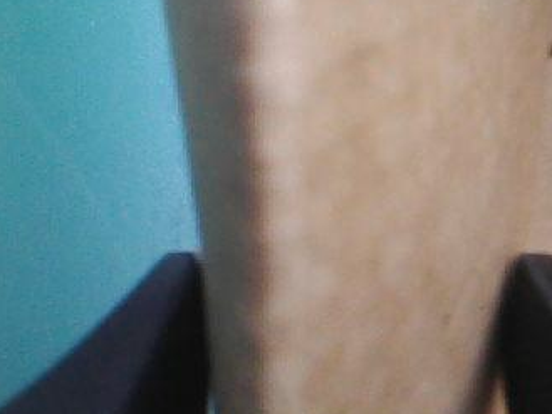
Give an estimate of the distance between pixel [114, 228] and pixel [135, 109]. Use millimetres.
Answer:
~63 mm
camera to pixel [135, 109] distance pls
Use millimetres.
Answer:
~421 mm
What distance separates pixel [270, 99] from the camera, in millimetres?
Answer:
~60 mm
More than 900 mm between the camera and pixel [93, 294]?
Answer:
No
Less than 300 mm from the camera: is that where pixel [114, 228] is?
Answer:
No
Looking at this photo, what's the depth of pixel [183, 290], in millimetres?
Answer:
~107 mm
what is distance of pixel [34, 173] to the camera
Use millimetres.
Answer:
~407 mm
